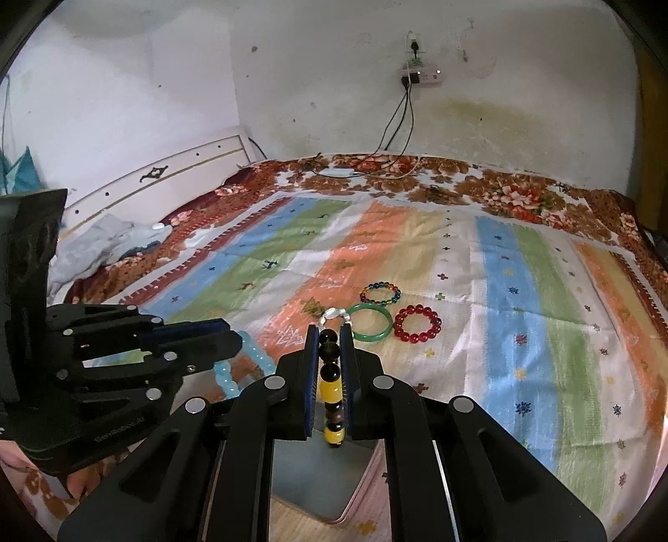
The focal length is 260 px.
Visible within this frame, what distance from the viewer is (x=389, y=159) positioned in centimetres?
101.3

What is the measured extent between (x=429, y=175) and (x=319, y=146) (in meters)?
0.564

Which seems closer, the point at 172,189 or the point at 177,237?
the point at 177,237

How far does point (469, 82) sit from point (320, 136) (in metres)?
0.736

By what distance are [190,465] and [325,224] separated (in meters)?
0.639

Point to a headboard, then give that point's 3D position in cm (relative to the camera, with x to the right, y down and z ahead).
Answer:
[166, 183], at (-71.1, -38.4, 88.1)

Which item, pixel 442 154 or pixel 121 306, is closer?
pixel 121 306

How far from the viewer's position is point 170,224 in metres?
0.760

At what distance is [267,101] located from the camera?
3.588ft

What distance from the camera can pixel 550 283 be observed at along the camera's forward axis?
0.381 m

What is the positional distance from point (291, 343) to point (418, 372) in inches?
6.91

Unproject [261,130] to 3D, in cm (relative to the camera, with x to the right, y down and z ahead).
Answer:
(-38.9, -77.8, 120.3)

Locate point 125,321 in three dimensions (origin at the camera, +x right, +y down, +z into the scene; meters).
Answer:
(-0.124, 0.029, 0.113)

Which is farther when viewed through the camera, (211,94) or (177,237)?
(211,94)

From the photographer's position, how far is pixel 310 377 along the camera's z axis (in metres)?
0.083

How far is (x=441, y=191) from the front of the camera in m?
0.798

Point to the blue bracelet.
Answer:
(246, 358)

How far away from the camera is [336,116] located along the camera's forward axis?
1.021 meters

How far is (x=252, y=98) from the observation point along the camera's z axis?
3.618 ft
